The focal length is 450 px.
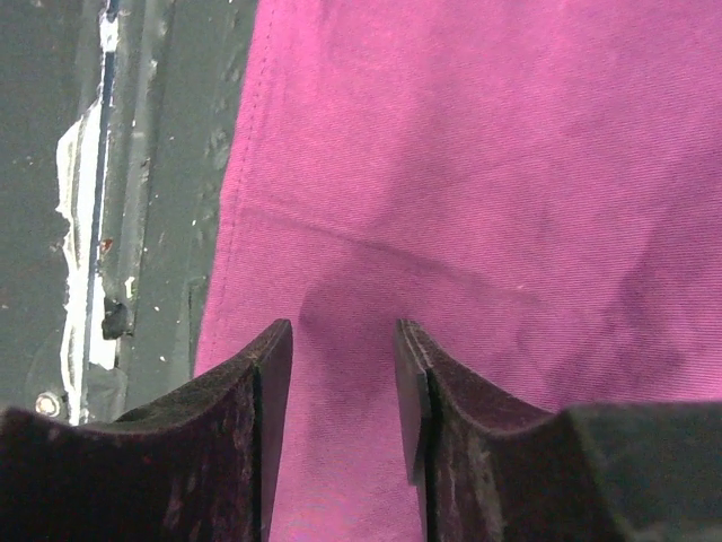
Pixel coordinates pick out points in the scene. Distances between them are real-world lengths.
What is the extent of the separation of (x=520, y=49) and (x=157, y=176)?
5.05 inches

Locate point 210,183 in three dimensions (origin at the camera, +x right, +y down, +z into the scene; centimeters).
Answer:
(-5.4, -3.2, 15.7)

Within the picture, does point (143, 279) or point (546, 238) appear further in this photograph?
point (143, 279)

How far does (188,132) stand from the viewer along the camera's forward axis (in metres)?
0.15

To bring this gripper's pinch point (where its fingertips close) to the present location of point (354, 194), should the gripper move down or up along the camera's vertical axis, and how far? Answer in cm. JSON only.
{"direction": "up", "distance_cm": 4.4}

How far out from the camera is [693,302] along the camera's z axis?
0.13 m

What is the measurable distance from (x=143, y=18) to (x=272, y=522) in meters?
0.16

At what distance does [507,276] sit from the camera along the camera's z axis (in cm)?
14.2

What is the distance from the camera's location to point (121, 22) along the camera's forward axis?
0.491 feet

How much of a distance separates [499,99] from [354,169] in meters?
0.05

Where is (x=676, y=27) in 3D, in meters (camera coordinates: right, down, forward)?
(0.082, -0.064, 0.115)

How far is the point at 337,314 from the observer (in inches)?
6.23

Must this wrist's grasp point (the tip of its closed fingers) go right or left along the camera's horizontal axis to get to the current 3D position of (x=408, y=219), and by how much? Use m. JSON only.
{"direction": "right", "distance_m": 0.022}

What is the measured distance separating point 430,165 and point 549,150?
3.5 cm

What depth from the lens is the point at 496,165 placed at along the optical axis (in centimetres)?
13.4

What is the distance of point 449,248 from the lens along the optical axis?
0.14 metres

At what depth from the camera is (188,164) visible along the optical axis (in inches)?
6.18

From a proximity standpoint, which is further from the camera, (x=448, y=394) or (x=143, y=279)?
(x=143, y=279)

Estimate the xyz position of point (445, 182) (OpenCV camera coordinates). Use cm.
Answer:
(2.5, -2.8, 13.8)

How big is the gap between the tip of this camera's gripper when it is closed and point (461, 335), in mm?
40

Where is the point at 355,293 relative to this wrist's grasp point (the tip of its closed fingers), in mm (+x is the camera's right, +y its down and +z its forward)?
(4, -11, 5)

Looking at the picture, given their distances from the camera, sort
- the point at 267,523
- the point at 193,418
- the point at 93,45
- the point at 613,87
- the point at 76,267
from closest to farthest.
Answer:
the point at 193,418 < the point at 267,523 < the point at 613,87 < the point at 93,45 < the point at 76,267

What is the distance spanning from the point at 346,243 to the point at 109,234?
0.10 m

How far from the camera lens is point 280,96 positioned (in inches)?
5.61

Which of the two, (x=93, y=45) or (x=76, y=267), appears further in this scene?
(x=76, y=267)

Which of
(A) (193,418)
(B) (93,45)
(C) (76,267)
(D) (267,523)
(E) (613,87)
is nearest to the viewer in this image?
(A) (193,418)
